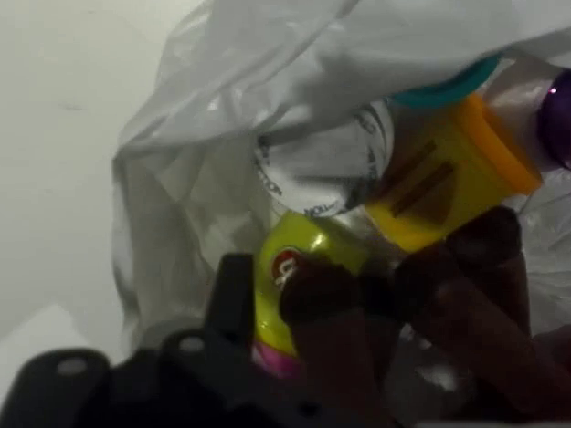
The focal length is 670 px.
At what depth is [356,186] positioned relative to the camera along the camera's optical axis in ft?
0.654

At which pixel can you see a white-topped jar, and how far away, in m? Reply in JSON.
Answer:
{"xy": [321, 163], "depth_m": 0.198}

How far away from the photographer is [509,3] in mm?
163

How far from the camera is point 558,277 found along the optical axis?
28.3cm

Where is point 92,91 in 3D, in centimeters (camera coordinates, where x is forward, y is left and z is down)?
(28.6, 8.2, -5.2)

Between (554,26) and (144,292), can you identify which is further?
(144,292)

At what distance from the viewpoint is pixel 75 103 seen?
0.289 metres

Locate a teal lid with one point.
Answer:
(453, 87)

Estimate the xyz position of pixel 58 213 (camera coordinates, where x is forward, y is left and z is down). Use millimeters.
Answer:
(306, 102, -1)

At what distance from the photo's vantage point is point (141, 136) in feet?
0.524

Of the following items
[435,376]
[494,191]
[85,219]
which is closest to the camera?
[494,191]

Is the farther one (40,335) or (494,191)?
(40,335)

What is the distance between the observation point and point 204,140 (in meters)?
0.158

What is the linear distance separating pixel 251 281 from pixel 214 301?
1.3cm

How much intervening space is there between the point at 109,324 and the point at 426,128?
177mm

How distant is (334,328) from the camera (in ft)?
0.756

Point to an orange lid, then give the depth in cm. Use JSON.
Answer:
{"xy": [499, 147], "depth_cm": 22.4}

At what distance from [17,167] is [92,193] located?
3.5 centimetres

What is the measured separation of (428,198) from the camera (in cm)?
24.2

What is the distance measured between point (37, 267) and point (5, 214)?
2.8 cm
